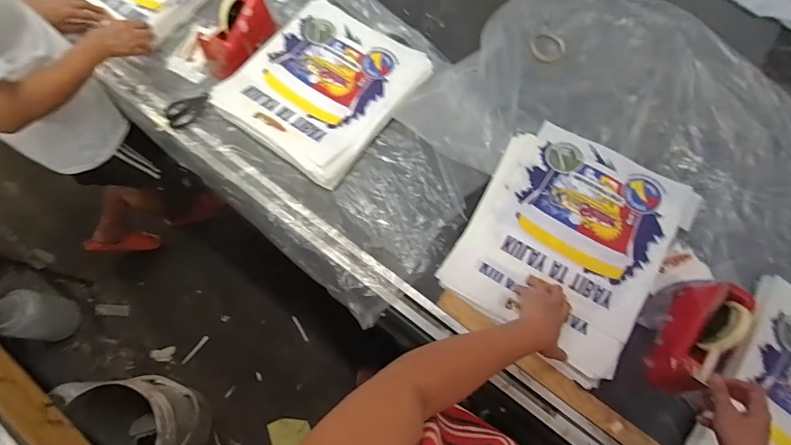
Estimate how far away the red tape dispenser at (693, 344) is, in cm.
67.4
